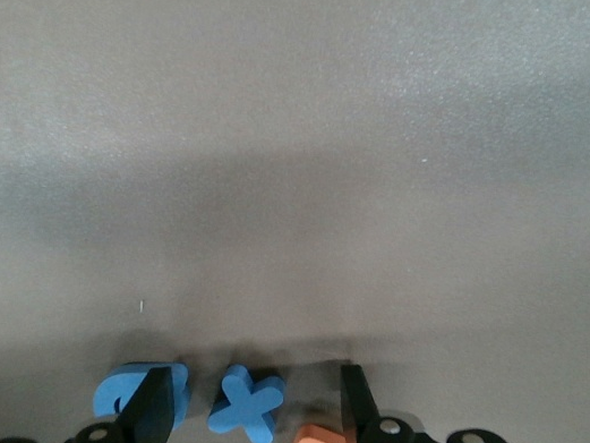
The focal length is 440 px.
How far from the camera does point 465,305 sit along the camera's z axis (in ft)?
0.489

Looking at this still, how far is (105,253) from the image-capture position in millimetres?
152

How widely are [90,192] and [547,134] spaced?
0.150m

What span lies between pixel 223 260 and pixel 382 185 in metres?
0.059

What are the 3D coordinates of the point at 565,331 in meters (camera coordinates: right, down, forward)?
(0.092, 0.037, 0.149)

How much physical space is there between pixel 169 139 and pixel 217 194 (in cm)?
2.4

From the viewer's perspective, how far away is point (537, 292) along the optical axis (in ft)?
0.482

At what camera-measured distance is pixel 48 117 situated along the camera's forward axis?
144mm

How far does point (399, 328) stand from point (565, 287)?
56 millimetres

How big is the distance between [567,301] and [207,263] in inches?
4.80

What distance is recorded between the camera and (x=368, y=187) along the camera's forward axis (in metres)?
0.143

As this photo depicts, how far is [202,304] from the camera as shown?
0.503 feet

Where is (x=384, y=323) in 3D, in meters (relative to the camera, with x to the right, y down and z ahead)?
(0.031, 0.035, 0.152)

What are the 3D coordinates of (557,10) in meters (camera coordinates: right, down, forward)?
(0.078, -0.062, 0.131)

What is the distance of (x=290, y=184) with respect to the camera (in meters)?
0.144

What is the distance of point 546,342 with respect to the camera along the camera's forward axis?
0.492 feet

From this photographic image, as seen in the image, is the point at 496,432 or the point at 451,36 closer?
the point at 451,36

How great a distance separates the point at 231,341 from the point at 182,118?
0.258 ft

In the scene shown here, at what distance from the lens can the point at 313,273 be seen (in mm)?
149

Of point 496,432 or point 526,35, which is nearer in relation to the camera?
point 526,35
